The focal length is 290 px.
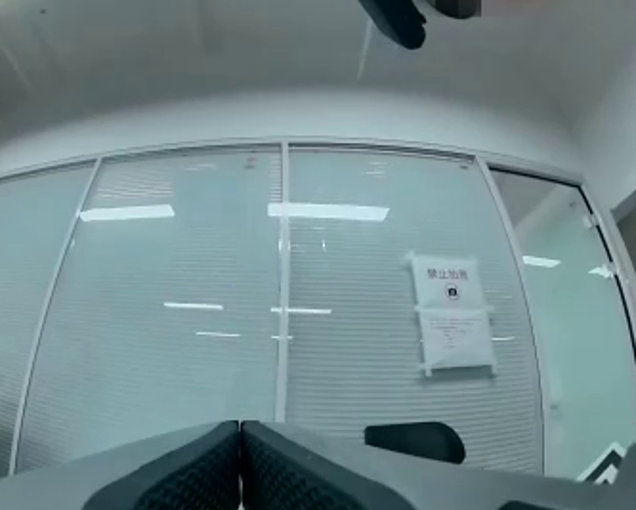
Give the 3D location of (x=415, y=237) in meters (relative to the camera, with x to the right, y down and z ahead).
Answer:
(0.490, -0.089, 1.486)

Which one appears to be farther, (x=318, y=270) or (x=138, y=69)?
(x=138, y=69)

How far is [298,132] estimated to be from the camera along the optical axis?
5.826 ft

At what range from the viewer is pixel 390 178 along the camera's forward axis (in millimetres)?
1671

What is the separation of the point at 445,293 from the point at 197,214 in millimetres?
1269

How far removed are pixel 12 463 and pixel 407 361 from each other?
1861 millimetres

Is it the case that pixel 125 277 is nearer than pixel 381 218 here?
Yes

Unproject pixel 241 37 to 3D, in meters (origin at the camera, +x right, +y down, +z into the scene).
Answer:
(-0.569, -1.977, 2.243)

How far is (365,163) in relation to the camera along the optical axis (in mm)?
1706

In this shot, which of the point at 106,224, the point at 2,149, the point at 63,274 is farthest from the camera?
the point at 2,149

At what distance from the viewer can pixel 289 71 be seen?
2181 millimetres

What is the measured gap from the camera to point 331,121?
1.865m

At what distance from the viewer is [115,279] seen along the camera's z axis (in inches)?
45.30

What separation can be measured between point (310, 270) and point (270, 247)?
0.216 metres

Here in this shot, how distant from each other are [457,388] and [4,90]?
15.832ft

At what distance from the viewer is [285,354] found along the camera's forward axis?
109.9cm

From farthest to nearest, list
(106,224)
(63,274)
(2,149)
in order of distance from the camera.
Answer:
(2,149)
(106,224)
(63,274)

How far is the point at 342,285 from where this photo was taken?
1297 millimetres

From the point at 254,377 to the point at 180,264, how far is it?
62.9cm

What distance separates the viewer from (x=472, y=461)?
1001 mm

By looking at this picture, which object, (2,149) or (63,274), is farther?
(2,149)

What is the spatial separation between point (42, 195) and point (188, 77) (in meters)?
1.527

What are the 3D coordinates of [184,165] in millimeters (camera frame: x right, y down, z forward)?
(-768, -556, 1564)
